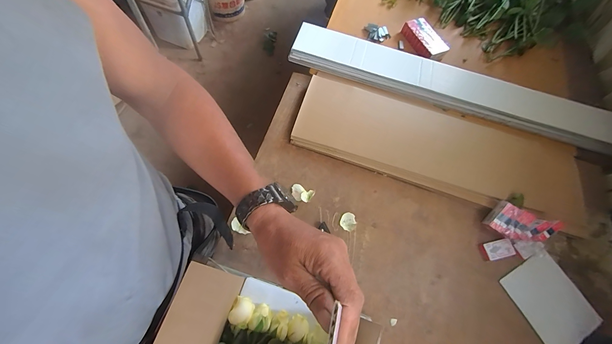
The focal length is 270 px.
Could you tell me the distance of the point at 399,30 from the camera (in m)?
0.89

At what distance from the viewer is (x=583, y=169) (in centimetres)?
74.1

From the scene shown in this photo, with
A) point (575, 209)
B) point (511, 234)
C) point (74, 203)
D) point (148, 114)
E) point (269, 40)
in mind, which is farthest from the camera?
point (269, 40)

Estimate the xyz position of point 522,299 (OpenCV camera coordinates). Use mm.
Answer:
(467, 276, 578)

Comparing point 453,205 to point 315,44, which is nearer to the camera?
point 453,205

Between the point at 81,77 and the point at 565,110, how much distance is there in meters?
1.09

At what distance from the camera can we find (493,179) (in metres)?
0.68

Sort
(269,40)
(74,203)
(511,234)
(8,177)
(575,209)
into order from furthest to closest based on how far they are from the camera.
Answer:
(269,40)
(575,209)
(511,234)
(74,203)
(8,177)

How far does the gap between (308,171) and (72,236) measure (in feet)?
1.63

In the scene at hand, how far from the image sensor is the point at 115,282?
245 mm

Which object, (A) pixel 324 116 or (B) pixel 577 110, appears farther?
(B) pixel 577 110

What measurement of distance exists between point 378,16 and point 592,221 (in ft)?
2.81

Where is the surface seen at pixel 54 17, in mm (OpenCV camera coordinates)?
(-162, -100, 174)

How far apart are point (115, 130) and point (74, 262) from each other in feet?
0.35

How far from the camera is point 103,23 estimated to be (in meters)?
0.23

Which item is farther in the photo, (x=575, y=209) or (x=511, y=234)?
(x=575, y=209)

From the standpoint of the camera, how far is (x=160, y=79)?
1.001 ft

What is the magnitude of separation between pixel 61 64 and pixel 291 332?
1.368 feet

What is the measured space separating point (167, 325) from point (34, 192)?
22.6 cm

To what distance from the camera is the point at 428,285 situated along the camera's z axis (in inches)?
22.72

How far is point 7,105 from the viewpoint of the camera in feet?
0.49

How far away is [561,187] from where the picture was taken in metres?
0.70

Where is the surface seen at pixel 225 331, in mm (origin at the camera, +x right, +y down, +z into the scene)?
(-125, 245, 414)
